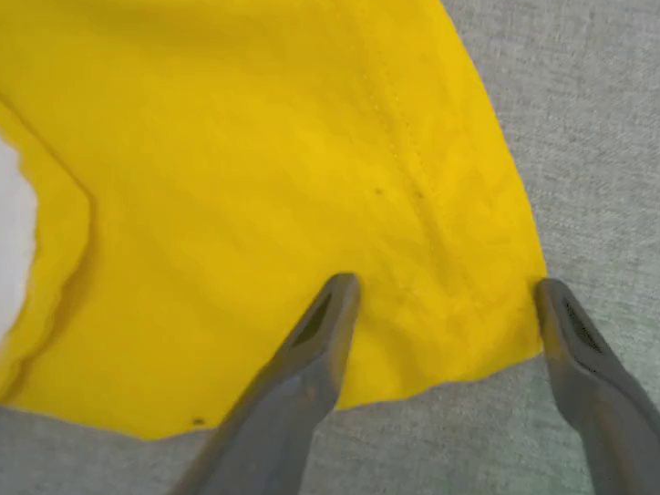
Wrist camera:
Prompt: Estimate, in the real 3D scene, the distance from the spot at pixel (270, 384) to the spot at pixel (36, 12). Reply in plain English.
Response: They're about 5.0 inches apart.

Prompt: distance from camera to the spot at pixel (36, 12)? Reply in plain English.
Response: Looks like 5.4 inches.

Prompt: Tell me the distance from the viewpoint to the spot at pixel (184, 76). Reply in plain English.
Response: Maybe 4.9 inches.

